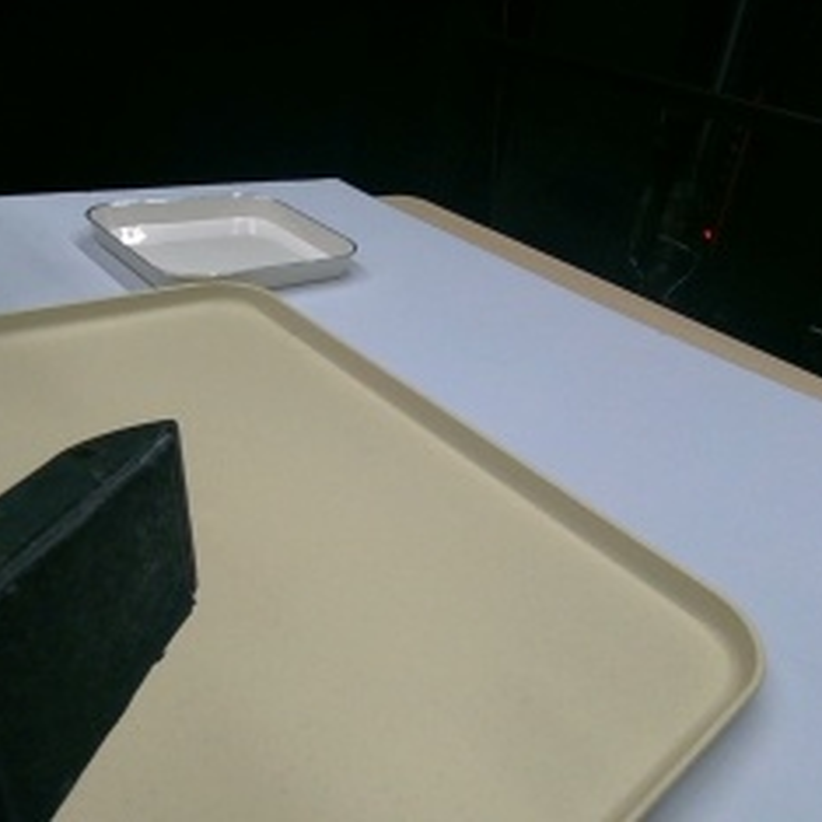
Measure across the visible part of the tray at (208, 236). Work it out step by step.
Actual size ≈ 16.7 cm
Edges: (99, 239), (348, 239)
Size in the image = 348 - 99 = 249 px
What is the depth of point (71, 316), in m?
0.411
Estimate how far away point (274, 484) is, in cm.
32.1
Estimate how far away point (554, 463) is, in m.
0.374
